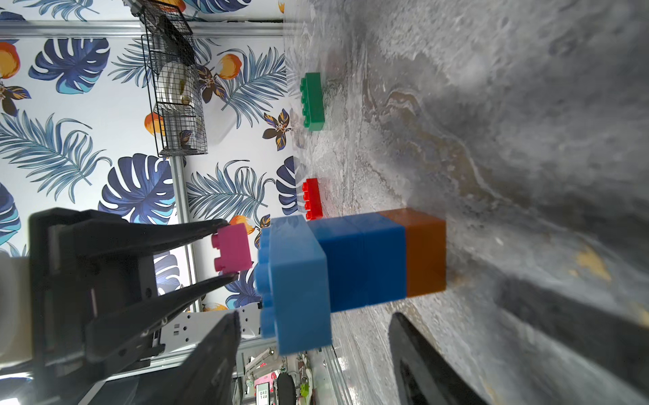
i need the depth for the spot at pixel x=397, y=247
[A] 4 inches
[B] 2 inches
[A]
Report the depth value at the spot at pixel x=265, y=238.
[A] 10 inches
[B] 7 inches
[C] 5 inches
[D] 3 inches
[C]
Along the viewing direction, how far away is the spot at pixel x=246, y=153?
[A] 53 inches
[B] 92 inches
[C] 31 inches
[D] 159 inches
[C]
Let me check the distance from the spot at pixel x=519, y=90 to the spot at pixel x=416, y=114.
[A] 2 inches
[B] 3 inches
[A]
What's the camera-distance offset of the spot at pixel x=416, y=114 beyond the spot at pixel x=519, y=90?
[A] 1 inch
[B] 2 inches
[B]
